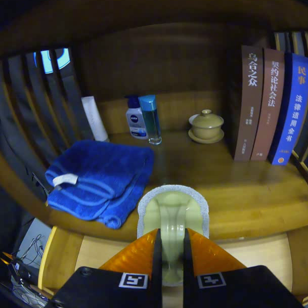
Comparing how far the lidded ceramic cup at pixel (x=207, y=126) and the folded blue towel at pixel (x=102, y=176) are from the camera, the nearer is the folded blue towel.
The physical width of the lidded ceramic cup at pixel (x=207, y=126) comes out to 0.07 m.
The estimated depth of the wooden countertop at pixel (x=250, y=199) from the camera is 0.25 m.
